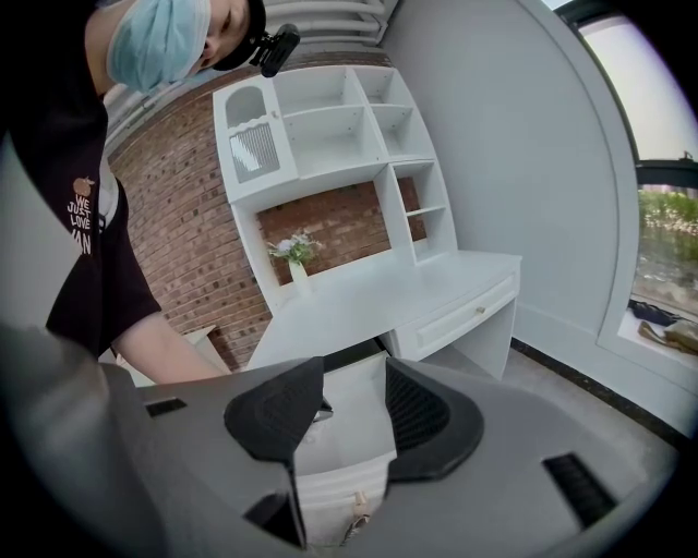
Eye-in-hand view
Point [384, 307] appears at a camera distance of 0.50 m.
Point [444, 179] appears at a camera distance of 0.97 m.
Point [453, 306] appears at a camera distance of 0.43 m.
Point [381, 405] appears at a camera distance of 0.37 m.
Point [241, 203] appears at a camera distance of 0.60 m.
